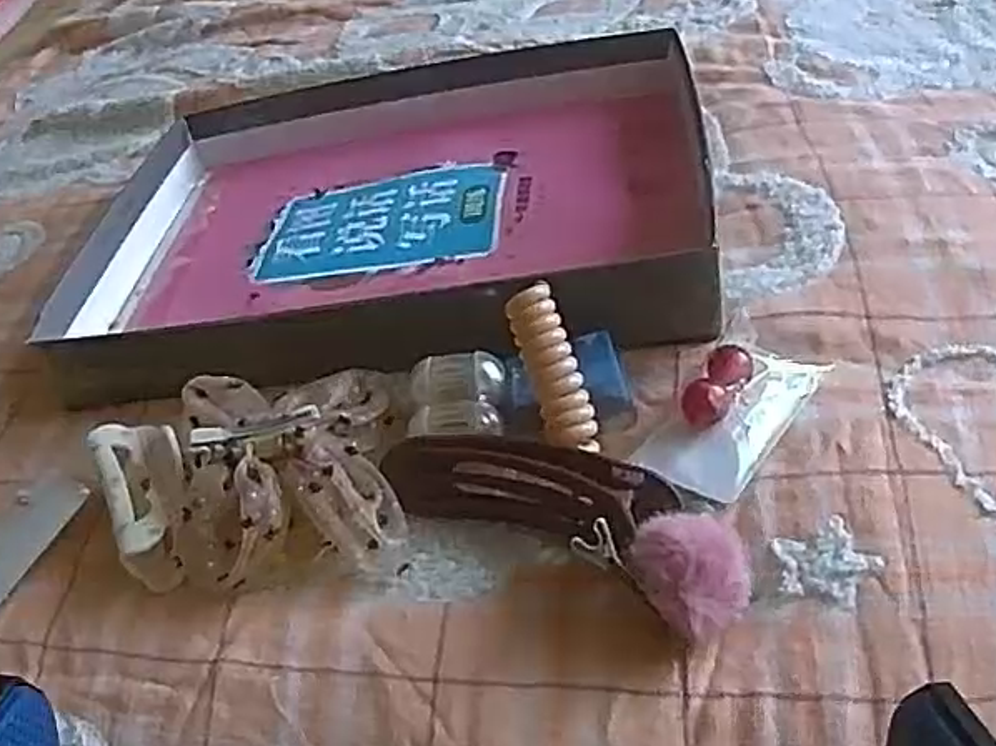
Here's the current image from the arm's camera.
With the brown barrette as the reference, the shallow grey box at <382, 330> lies to the left in the picture.
In camera directions, the grey card at <15, 555> must be moved to the shallow grey box at <382, 330> by 0.15 meters right, 0.09 meters up and 0.02 meters forward.
Which way the pink pompom moves to reach the grey card, left or right in the image: left.
